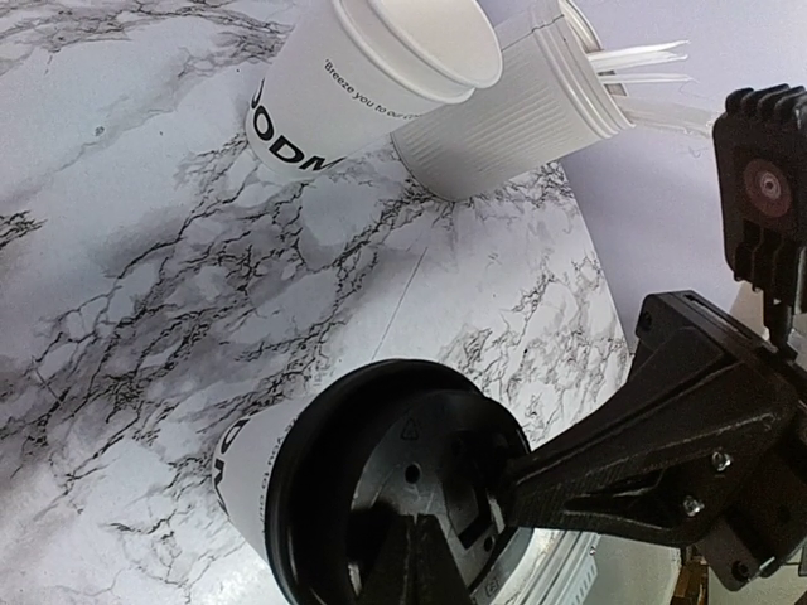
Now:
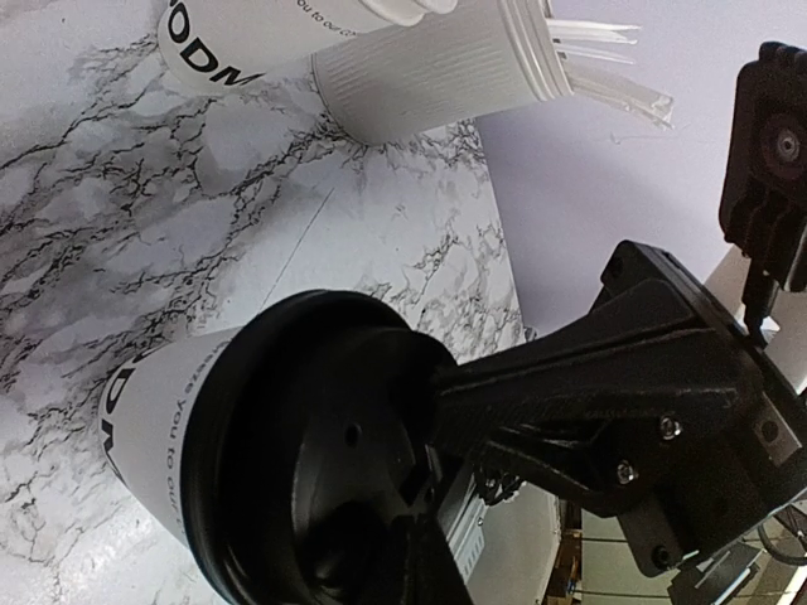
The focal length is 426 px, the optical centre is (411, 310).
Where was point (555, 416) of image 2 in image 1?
moved
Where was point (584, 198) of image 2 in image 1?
[674, 217]
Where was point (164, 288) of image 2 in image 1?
[282, 353]
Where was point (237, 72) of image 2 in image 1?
[322, 160]
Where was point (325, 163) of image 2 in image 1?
[416, 225]
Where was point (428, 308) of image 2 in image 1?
[529, 347]
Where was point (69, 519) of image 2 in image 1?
[203, 549]
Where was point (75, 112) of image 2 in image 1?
[186, 212]
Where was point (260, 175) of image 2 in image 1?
[357, 246]
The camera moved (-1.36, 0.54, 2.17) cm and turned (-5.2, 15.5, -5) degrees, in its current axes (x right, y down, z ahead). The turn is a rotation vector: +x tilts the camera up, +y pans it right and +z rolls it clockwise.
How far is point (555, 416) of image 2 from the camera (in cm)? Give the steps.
In image 1: it moved, so can't triangulate
Estimated depth ≈ 9.1 cm
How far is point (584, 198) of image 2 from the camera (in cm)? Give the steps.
In image 1: (674, 217)
Lens distortion: too large to triangulate
Estimated depth ≈ 56.0 cm
